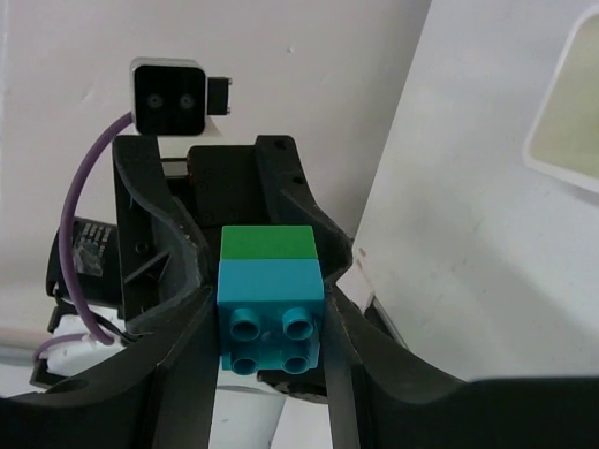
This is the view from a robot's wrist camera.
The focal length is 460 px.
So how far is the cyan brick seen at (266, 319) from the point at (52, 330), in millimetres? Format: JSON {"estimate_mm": 466}
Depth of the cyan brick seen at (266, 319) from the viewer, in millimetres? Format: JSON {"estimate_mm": 132}
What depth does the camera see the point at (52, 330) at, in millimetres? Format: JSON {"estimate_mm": 501}
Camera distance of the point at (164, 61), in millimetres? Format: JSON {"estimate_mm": 262}
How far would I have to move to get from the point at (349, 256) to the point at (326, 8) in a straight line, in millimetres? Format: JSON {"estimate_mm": 596}
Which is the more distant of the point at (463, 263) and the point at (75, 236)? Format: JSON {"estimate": "point at (463, 263)"}
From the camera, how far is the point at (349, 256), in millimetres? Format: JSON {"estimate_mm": 169}
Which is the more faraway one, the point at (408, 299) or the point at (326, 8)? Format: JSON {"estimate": "point at (326, 8)"}
